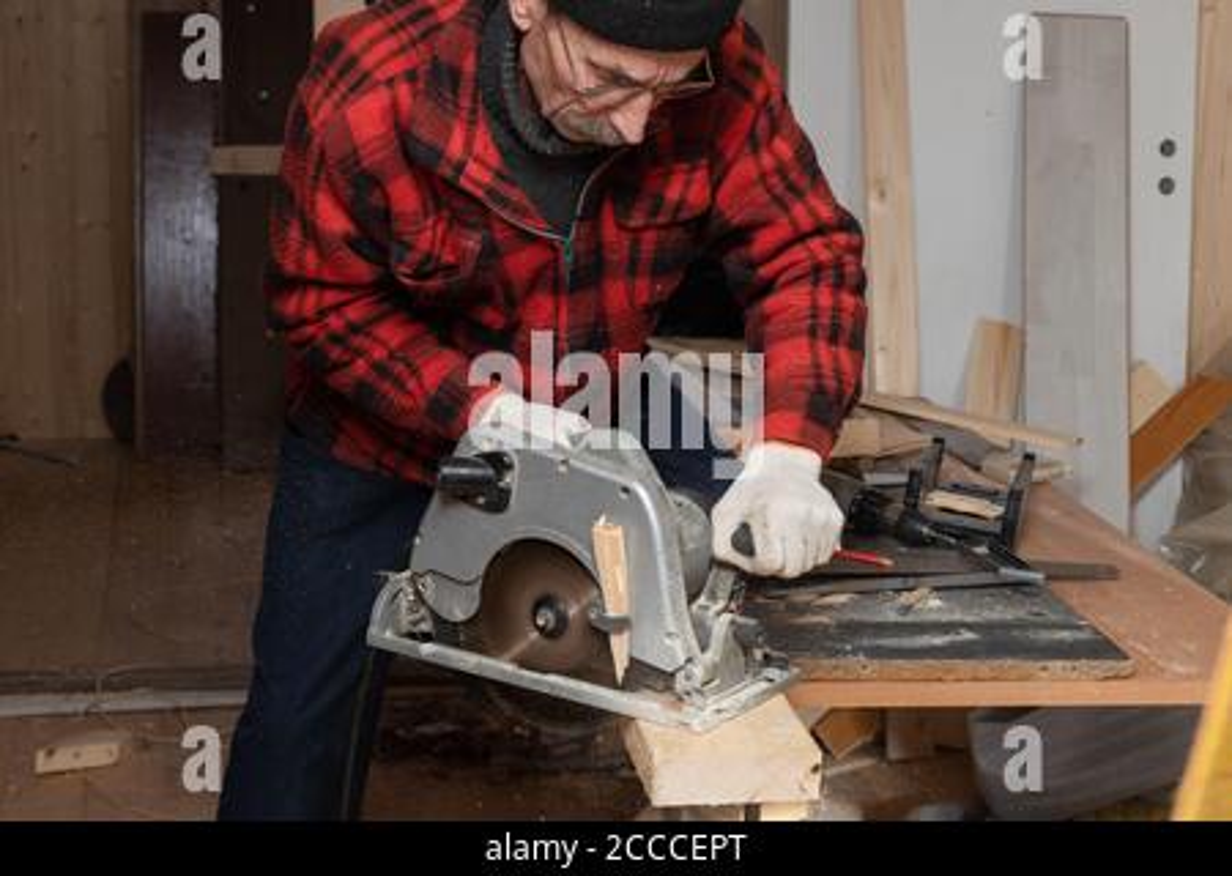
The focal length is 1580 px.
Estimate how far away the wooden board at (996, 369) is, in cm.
313.7
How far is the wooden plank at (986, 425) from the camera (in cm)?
271.8
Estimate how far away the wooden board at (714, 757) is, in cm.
128.7
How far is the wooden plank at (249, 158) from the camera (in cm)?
389.3
